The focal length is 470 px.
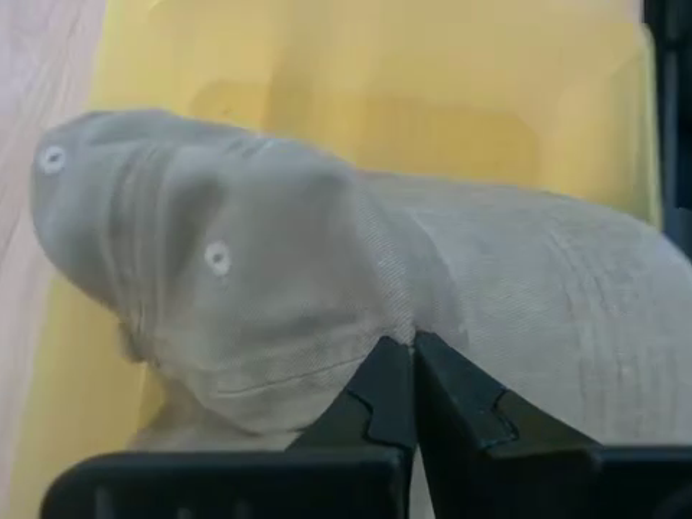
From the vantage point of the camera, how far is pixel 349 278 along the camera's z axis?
4.65 inches

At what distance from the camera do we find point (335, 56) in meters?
0.24

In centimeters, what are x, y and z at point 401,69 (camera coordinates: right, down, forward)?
(2.9, -9.8, 24.1)

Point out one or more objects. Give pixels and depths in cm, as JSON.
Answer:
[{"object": "yellow bin", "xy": [371, 87], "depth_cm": 23.7}]

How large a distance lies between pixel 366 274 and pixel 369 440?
6.0 centimetres

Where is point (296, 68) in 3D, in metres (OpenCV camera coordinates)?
(-0.025, -0.096, 0.235)

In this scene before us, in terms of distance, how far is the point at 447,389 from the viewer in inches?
2.92

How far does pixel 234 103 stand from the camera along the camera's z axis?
22.8 centimetres

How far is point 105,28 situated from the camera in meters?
0.23

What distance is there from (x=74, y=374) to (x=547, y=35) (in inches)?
11.44

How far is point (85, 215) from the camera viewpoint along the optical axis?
126 millimetres

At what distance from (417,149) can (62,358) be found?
0.609 feet

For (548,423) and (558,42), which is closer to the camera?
(548,423)

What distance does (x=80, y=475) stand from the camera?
0.04 meters

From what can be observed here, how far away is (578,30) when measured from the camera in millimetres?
259

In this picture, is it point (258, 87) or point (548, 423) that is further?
point (258, 87)

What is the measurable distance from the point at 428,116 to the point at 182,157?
0.482ft
